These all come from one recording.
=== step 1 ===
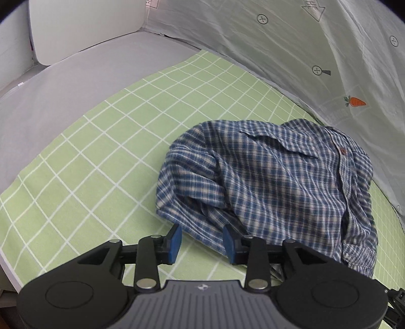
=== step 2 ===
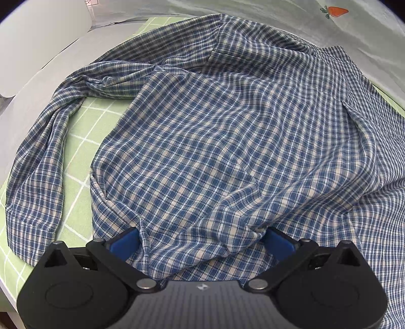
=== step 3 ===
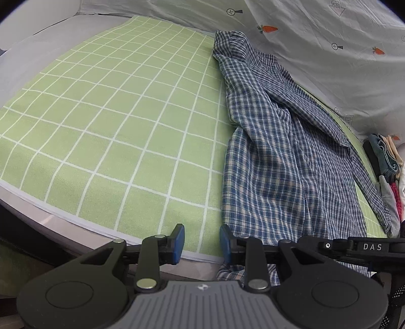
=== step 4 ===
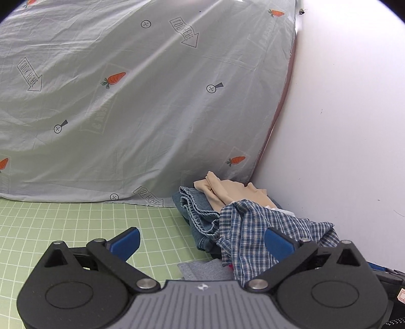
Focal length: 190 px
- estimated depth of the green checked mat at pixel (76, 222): 0.446 meters
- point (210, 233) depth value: 0.405 meters
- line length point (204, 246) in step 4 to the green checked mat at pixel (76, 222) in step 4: 0.367 meters
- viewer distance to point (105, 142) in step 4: 0.512 meters
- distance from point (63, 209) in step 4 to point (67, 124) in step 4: 0.262 meters
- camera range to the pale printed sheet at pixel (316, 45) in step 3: 0.449 meters
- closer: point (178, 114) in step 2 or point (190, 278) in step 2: Point (190, 278) in step 2
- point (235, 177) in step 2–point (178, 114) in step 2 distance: 0.104 meters
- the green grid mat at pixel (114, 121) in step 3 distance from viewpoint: 0.199 meters
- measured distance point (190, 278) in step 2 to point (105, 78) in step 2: 0.254 meters
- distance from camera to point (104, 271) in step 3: 0.063 meters
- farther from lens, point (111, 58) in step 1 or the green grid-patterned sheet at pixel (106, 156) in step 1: Point (111, 58) in step 1
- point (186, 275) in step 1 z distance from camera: 0.193 meters
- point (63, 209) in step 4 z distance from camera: 0.470 meters
